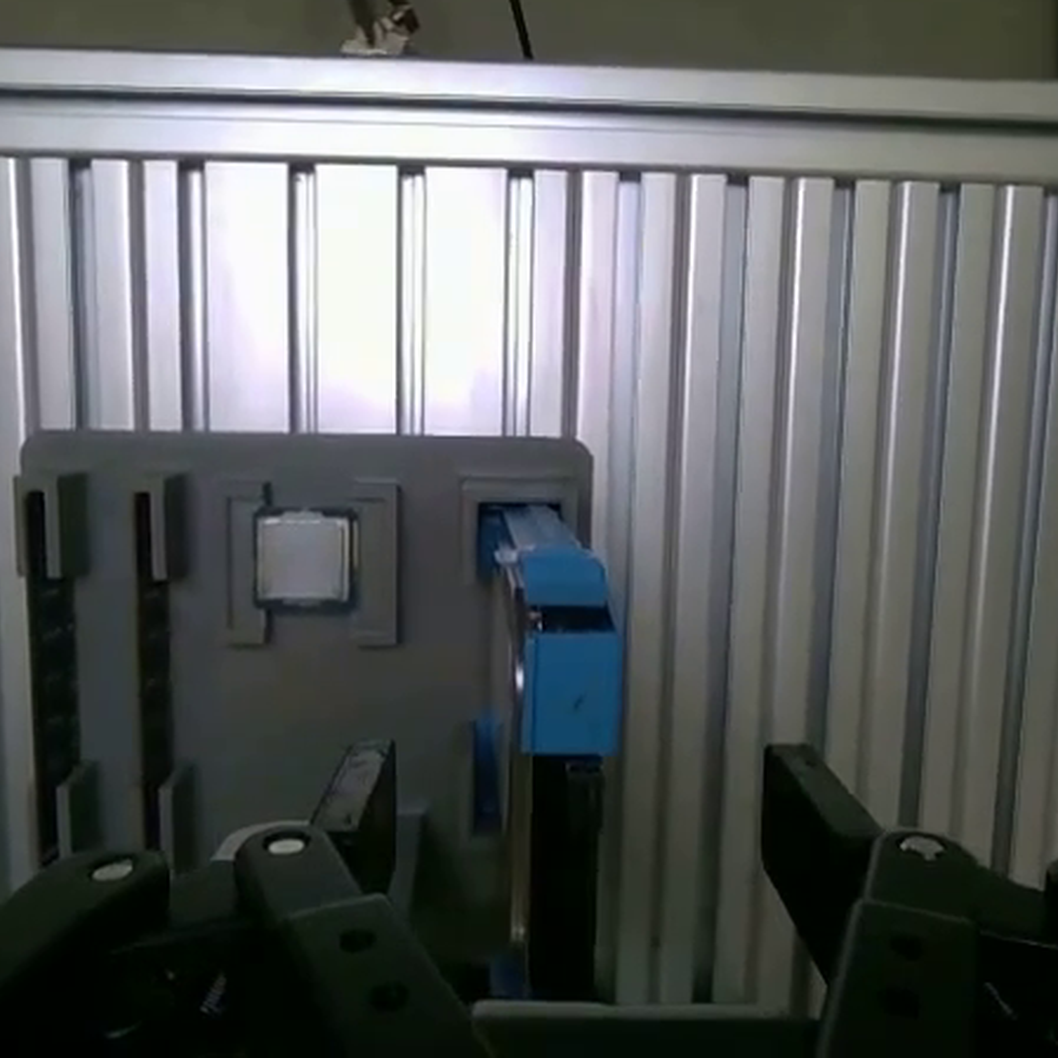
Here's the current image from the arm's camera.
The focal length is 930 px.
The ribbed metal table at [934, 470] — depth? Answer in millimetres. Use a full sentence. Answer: The z-distance from the camera to the ribbed metal table at [934, 470] is 357 millimetres.
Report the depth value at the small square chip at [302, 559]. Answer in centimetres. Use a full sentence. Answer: Looking through the camera, the small square chip at [302, 559] is about 33 centimetres away.
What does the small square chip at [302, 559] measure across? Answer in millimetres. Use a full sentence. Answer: The true width of the small square chip at [302, 559] is 33 millimetres.
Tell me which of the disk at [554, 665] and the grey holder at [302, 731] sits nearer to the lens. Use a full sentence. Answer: Out of the disk at [554, 665] and the grey holder at [302, 731], closest to the camera is the disk.
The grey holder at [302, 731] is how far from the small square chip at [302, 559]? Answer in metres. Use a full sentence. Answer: The estimated distance from the grey holder at [302, 731] to the small square chip at [302, 559] is 0.07 metres.
